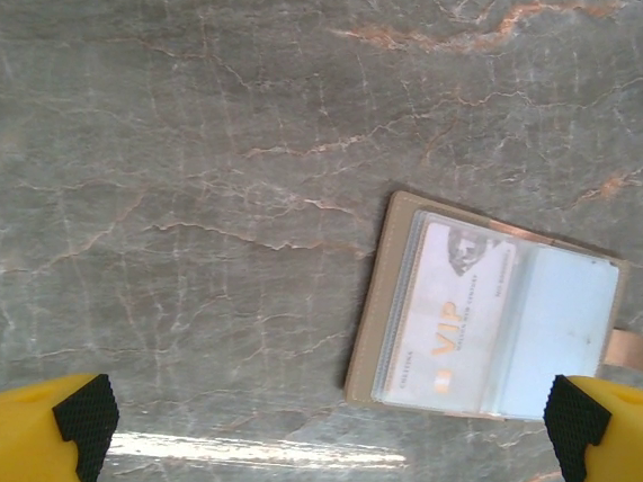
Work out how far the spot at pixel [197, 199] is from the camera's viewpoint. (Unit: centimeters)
19 centimeters
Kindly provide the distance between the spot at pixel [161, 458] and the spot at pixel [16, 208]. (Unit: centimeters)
12 centimeters
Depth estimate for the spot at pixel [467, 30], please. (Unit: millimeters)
221 millimeters
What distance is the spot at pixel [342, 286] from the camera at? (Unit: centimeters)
21 centimeters
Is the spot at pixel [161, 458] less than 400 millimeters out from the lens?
Yep
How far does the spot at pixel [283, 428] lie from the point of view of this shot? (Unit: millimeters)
209 millimeters
